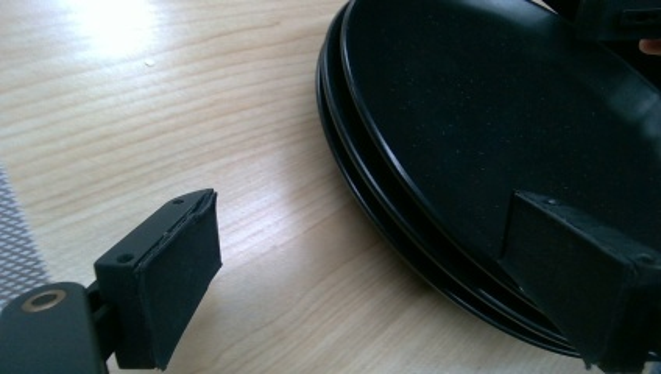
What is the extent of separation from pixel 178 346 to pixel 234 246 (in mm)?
37

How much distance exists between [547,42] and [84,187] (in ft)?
0.872

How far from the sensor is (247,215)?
0.136 meters

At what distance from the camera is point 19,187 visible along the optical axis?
0.114 metres

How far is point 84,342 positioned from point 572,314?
89mm

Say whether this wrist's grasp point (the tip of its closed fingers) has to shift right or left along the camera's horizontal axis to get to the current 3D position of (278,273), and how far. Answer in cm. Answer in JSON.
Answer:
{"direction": "left", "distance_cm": 2.9}

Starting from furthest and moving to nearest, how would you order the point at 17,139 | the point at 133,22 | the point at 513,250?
the point at 133,22 > the point at 17,139 > the point at 513,250

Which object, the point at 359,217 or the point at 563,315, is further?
the point at 359,217

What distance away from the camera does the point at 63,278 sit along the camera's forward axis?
0.345 feet

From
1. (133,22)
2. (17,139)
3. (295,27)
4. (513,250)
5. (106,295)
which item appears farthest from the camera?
(295,27)

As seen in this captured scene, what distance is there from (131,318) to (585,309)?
8.8cm

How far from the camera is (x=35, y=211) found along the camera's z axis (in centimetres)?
11.2

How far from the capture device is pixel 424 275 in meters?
0.119

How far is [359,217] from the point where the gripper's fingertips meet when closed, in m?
0.039

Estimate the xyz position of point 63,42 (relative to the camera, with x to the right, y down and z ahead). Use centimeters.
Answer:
(-11.8, -6.4, 14.9)

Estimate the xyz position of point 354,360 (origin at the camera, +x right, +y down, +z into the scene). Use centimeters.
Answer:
(0.9, 6.2, 12.1)

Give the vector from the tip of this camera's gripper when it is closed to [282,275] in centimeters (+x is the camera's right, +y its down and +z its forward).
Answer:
(-2.8, 2.6, 1.5)

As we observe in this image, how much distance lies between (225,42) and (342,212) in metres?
0.113

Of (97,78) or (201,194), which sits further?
(97,78)

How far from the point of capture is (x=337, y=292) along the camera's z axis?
0.132 meters

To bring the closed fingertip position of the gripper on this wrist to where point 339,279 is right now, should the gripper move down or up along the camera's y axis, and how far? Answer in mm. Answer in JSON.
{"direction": "down", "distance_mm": 29}

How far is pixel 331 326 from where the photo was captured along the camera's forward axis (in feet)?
0.408

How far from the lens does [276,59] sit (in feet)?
0.615

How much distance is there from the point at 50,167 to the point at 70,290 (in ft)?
0.280

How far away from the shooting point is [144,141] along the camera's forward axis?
5.42 inches

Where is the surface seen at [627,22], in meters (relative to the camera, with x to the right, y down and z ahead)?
(0.168, -0.094, 0.191)

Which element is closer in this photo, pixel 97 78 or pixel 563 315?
pixel 563 315
